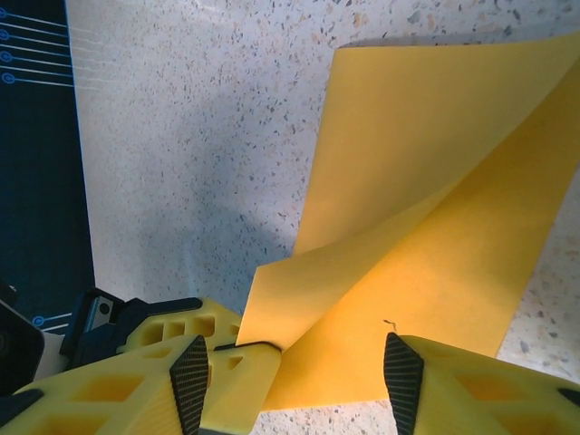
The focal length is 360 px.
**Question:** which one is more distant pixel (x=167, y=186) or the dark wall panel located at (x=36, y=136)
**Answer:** The dark wall panel located at (x=36, y=136)

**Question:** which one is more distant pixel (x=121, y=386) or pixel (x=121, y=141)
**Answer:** Pixel (x=121, y=141)

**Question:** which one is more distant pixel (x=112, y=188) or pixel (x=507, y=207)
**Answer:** Pixel (x=112, y=188)

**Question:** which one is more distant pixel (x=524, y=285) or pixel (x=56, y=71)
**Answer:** Pixel (x=56, y=71)

